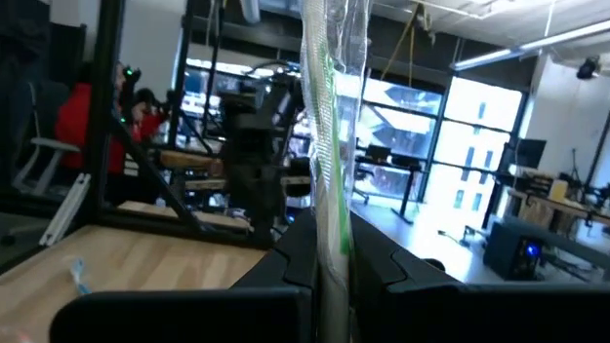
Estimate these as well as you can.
Question: the wrapped toothbrush located at (330, 143) vs the spot at pixel (70, 32), which is further away
Answer: spot at pixel (70, 32)

Question: Give the depth of the spot at pixel (285, 247) relative to the camera. In mm, please. Number only.
Answer: 75

Question: So which is further, the spot at pixel (396, 288) or the spot at pixel (271, 296)?
Answer: spot at pixel (396, 288)

Question: From the camera's point of view, how much farther is the spot at pixel (515, 244) than the spot at pixel (26, 228), in mm? Number only.
Answer: 2279

Question: What's the range from the camera to the spot at pixel (53, 236), in mm? Number only.
Answer: 558

Question: distance the spot at pixel (271, 296) and the wrapped toothbrush located at (330, 143)
In mm, please. Number only.
Answer: 66

